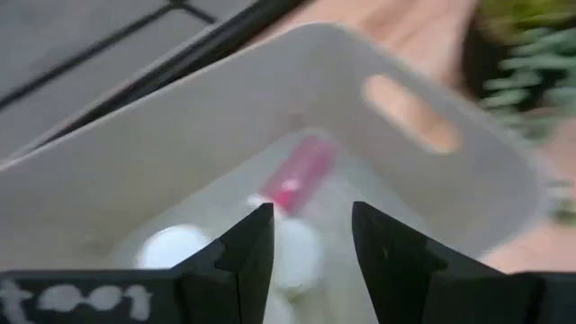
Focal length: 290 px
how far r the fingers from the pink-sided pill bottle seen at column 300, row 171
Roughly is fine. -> 0.09 m
